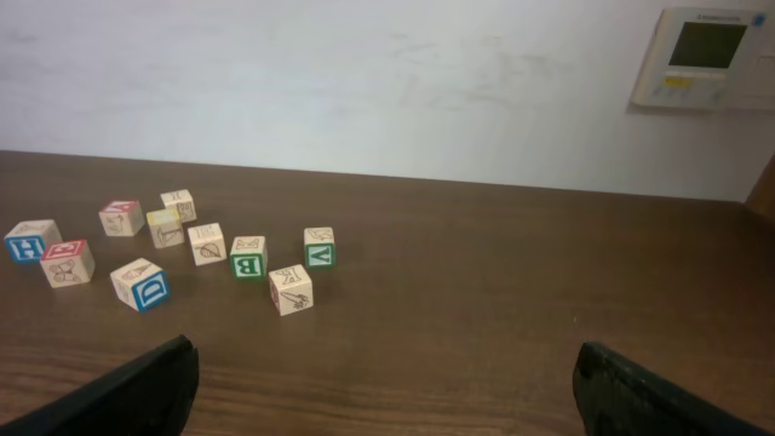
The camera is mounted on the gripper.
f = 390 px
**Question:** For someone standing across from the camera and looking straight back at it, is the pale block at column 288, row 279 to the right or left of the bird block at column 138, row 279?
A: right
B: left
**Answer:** B: left

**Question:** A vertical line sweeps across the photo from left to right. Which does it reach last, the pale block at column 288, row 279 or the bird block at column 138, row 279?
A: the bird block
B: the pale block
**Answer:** B: the pale block

